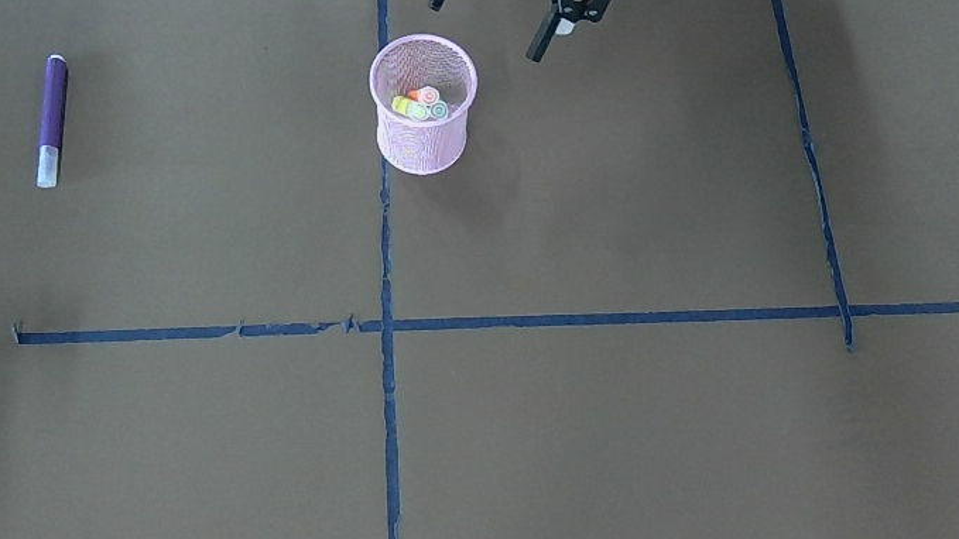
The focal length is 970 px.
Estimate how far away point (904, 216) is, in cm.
89.3
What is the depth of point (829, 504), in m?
0.785
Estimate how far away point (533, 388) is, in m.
0.817
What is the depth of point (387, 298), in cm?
84.4
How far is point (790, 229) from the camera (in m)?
0.886
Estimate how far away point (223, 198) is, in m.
0.878
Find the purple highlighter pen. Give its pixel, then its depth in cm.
(55, 85), 90.9 cm
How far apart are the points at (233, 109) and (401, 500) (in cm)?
39.2
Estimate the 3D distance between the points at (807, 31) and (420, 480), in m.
0.582
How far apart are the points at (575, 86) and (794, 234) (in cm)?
24.4
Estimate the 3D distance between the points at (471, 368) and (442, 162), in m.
0.192
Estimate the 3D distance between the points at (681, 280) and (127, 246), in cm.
48.8
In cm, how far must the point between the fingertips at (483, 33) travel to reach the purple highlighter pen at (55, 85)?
43.7
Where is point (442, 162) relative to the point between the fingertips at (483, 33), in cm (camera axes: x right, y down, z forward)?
-3.2, 8.7, 17.2
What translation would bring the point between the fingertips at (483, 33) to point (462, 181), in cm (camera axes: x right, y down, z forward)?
-1.4, 10.4, 17.5
